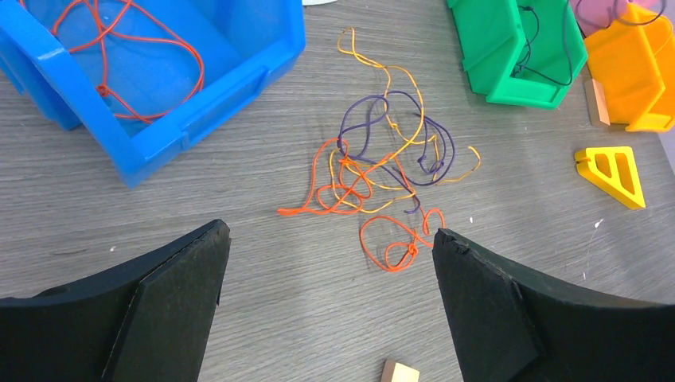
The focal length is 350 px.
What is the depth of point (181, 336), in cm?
10.3
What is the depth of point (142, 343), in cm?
8.2
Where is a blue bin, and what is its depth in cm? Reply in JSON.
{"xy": [244, 33], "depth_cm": 26.5}
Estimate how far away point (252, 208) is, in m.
0.261
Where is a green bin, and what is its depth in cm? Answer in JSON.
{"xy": [493, 23], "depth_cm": 37.4}
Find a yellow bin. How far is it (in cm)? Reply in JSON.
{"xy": [631, 51], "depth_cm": 50.0}
